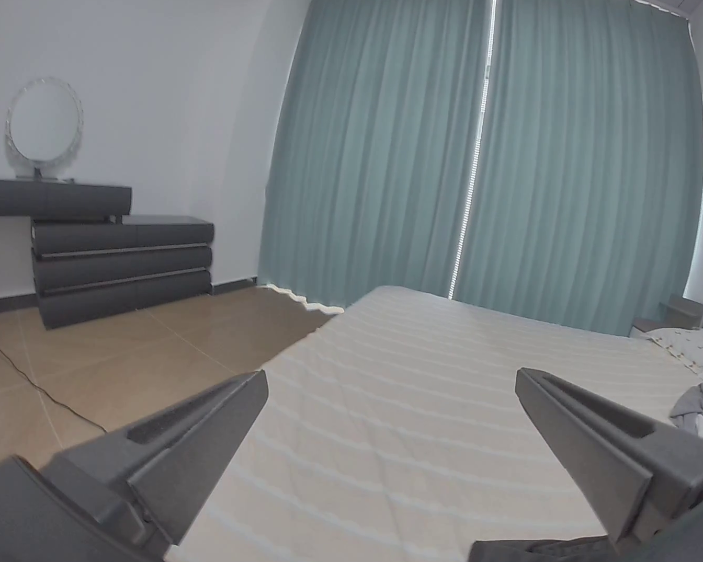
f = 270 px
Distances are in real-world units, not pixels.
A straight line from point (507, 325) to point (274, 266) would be 186 centimeters long.
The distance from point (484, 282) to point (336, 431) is 148 centimeters.
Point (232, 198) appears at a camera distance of 196 centimeters.
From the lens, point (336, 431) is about 49 centimeters away.
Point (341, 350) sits 79 centimeters from the camera.
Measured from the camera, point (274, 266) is 234 centimeters away.
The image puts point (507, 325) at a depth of 116 centimeters.
